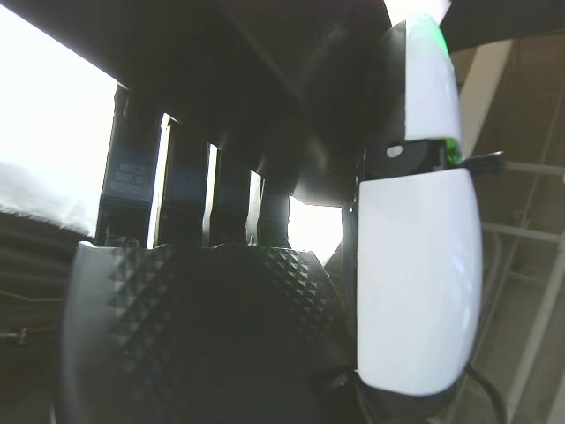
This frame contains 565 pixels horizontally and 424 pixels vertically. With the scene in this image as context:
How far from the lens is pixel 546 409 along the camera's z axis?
1.737m

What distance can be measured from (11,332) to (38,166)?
296mm

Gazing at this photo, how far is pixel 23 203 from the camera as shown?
0.295 metres

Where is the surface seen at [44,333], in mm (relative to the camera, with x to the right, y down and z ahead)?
(-389, 158, 449)

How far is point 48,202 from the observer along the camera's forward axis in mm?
310

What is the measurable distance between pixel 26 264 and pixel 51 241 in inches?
1.42

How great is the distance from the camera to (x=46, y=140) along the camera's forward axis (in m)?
0.289

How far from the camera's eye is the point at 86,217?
339mm

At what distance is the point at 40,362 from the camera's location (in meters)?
0.444

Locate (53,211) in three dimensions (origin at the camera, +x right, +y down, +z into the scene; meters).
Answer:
(-0.262, -0.024, 0.315)

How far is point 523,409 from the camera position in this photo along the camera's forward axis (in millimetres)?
1776

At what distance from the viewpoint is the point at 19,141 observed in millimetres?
275

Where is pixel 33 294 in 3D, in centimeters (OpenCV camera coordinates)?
(-31.1, 7.4, 34.5)

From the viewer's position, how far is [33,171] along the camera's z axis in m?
0.293
